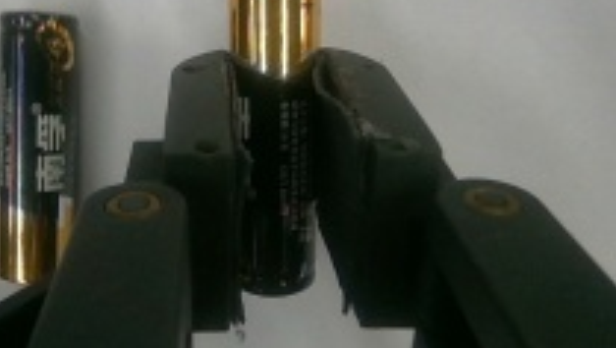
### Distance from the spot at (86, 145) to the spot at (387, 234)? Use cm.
6.7

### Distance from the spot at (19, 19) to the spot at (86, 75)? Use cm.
1.8

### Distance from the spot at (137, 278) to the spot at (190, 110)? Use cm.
3.1

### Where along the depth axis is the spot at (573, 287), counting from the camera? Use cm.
6.5

